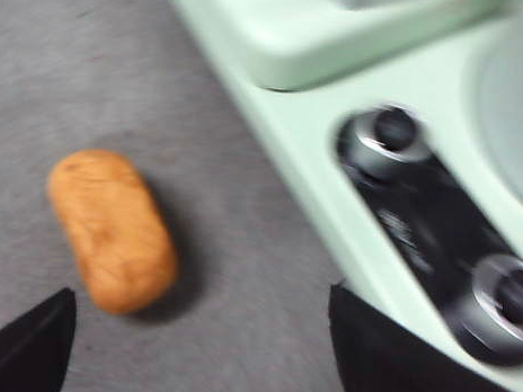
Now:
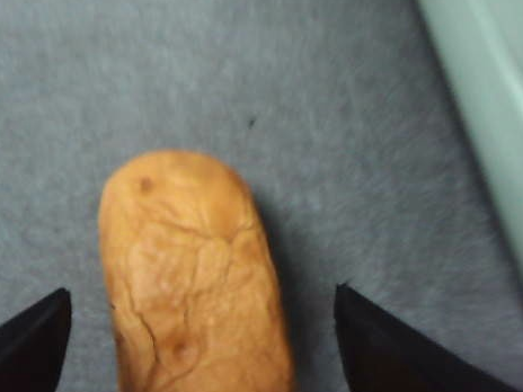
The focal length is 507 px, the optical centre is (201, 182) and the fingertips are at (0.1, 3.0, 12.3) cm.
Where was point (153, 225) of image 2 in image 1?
[79, 182]
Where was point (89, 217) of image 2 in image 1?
[43, 209]
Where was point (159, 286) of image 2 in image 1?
[88, 208]
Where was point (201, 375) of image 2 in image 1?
[118, 243]
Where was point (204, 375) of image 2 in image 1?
[120, 242]
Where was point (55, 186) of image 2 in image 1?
[18, 195]
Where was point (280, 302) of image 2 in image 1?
[154, 204]
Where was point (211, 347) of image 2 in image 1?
[120, 229]
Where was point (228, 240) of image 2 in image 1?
[118, 179]
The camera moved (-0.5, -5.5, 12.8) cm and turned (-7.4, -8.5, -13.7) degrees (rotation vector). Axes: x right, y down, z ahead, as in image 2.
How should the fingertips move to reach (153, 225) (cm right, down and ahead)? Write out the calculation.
In image 1: (79, 182)
Lens distortion: small
Without the rotation = (79, 182) rotated by (7.4, 8.5, 13.7) degrees = (166, 98)
Shift in y = 98 - 225 = -127 px
Pixels from centre = 98 - 182 = -84 px
Depth = (focal length * move down - pixels from centre * move ahead) / shift = (507 * (-5.5) - (-84) * 12.8) / (-127) = (-2788.5 - (-1075.2)) / (-127) = -1713.3 / (-127) = 13.5 cm
Right of the camera = (x - centre x) * depth / focal length = (153 - 201) * 13.5 / 507 = -1.3 cm
Down from the camera = (y - centre y) * depth / focal length = (225 - 182) * 13.5 / 507 = 1.1 cm
From the fingertips = (right, down, depth) - fingertips = (-1.3, 1.1, 13.5) - (0.1, 3.0, 12.3) = (-1.4, -1.9, 1.2) cm
If I closed now, would that point be between the fingertips? no
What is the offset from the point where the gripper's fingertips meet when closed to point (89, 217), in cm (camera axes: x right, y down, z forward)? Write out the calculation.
In image 1: (43, 209)
Lens distortion: small
Without the rotation = (43, 209) rotated by (7.4, 8.5, 13.7) degrees = (127, 116)
Shift in y = 116 - 217 = -101 px
Pixels from centre = 116 - 182 = -66 px
Depth = (focal length * move down - pixels from centre * move ahead) / shift = (507 * (-5.5) - (-66) * 12.8) / (-101) = (-2788.5 - (-844.8)) / (-101) = -1943.7 / (-101) = 19.2 cm
Right of the camera = (x - centre x) * depth / focal length = (89 - 201) * 19.2 / 507 = -4.2 cm
Down from the camera = (y - centre y) * depth / focal length = (217 - 182) * 19.2 / 507 = 1.3 cm
From the fingertips = (right, down, depth) - fingertips = (-4.2, 1.3, 19.2) - (0.1, 3.0, 12.3) = (-4.3, -1.7, 6.9) cm
If I closed now, would that point be between the fingertips? no
